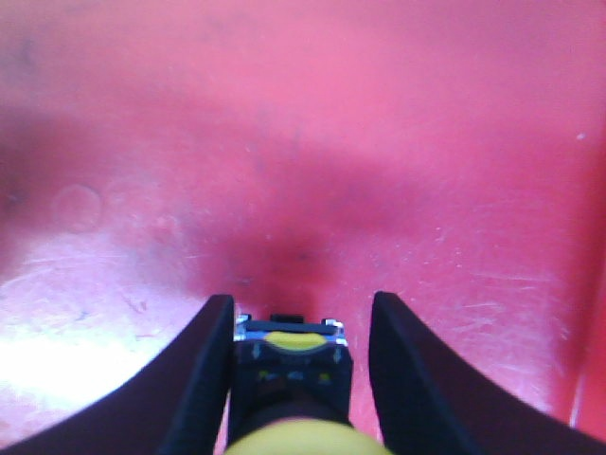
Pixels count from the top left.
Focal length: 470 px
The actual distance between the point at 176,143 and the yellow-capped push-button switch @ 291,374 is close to 8.8 cm.
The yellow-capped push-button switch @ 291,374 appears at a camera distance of 10.6 cm.
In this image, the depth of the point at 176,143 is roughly 15.7 cm.
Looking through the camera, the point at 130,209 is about 15.7 cm away.
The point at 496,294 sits 16.0 cm from the camera.
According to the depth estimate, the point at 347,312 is 15.9 cm from the camera.
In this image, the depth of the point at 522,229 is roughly 16.0 cm.
